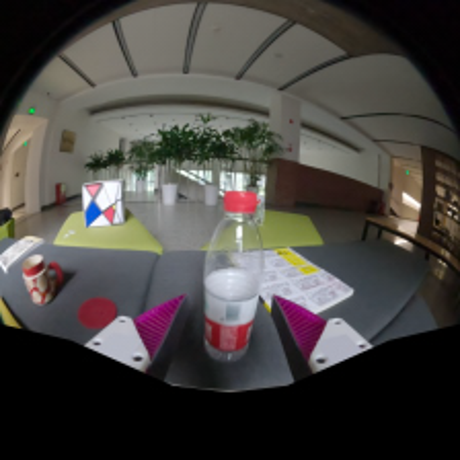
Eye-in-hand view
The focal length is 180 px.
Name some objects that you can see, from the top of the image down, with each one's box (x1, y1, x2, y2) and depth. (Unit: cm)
1. green potted plant: [195, 115, 230, 205]; 341.5 cm
2. green potted plant: [226, 119, 283, 193]; 351.2 cm
3. green potted plant: [154, 123, 197, 205]; 311.3 cm
4. green potted plant: [127, 140, 156, 191]; 498.9 cm
5. green potted plant: [105, 148, 125, 179]; 468.7 cm
6. green potted plant: [84, 152, 107, 181]; 441.6 cm
7. colorful geometric box: [82, 181, 125, 228]; 67.9 cm
8. clear plastic bottle: [203, 191, 263, 361]; 17.0 cm
9. white and yellow paper: [238, 248, 353, 314]; 44.7 cm
10. red round coaster: [78, 298, 117, 329]; 24.0 cm

